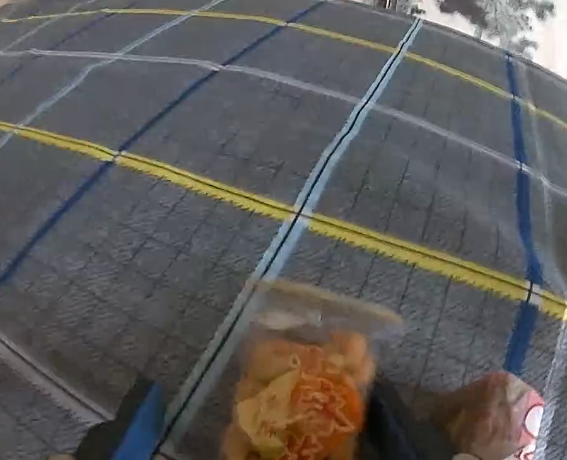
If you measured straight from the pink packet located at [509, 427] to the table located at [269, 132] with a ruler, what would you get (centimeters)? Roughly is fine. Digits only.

18

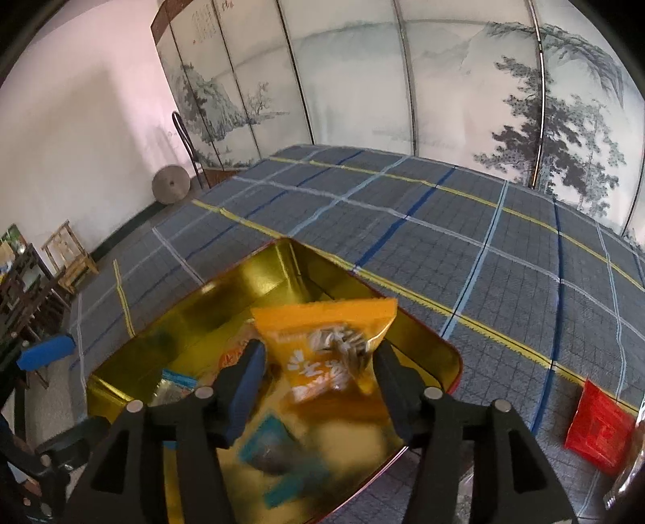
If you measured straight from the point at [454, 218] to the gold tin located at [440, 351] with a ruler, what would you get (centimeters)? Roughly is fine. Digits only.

22

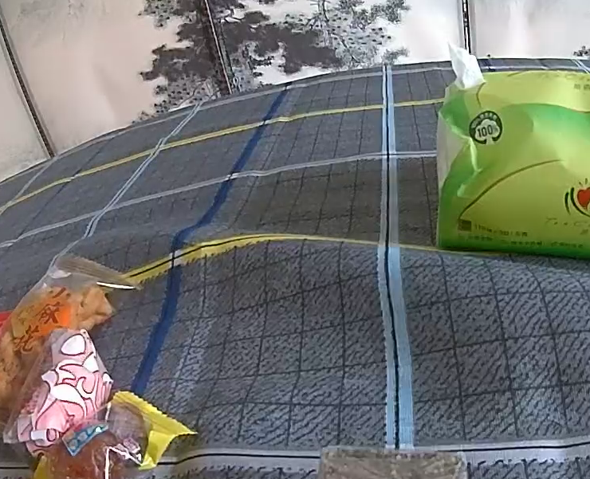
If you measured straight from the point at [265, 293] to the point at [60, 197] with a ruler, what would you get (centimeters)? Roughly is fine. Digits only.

32

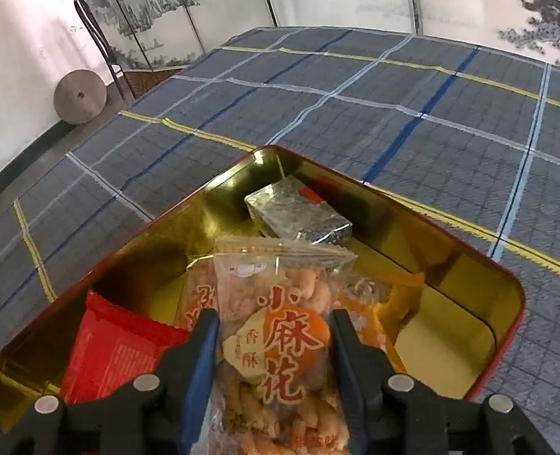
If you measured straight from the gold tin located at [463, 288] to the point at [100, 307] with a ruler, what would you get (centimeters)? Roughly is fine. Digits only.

18

